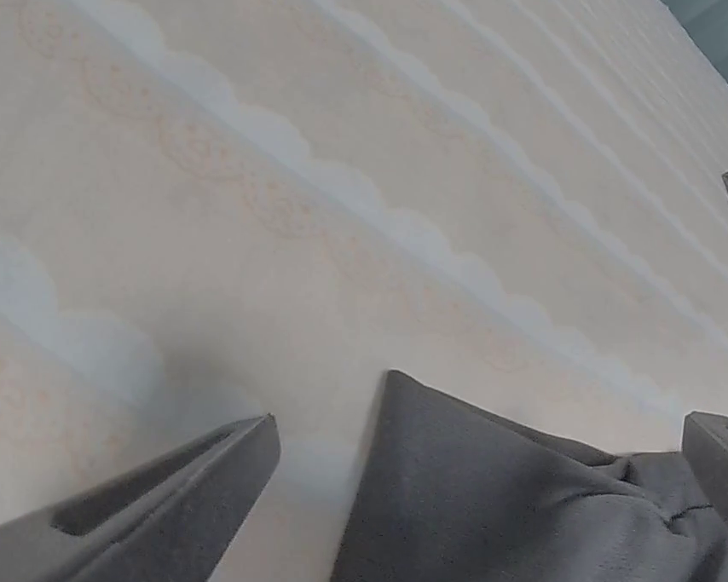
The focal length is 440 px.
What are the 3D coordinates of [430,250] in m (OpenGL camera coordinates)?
(0.022, 0.014, -0.149)

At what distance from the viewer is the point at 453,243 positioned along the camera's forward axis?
15.5cm

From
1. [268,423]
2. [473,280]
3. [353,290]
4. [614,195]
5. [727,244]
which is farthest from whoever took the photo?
[727,244]

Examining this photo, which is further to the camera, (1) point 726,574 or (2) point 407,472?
(1) point 726,574

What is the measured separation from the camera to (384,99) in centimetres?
16.1

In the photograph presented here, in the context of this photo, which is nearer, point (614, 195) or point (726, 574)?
point (726, 574)

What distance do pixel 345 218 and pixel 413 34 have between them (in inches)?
4.29

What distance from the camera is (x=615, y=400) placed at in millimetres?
172

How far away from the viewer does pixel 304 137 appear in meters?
0.138

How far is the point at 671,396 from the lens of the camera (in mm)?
195

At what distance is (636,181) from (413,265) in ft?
0.700

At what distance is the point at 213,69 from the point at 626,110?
0.323 meters

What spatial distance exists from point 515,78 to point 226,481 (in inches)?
9.10

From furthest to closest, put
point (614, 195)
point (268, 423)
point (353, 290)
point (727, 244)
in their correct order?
point (727, 244)
point (614, 195)
point (353, 290)
point (268, 423)

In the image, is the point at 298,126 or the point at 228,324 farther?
the point at 298,126

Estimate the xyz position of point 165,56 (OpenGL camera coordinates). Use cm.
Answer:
(-6.4, 6.8, -12.2)

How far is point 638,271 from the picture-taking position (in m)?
0.218

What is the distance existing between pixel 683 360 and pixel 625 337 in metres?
0.064

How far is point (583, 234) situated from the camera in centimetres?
20.0

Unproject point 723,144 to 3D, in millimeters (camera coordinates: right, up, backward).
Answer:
(530, 207, -491)

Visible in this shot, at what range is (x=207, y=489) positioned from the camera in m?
0.078

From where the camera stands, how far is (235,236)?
11.9 cm

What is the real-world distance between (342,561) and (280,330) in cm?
5.8
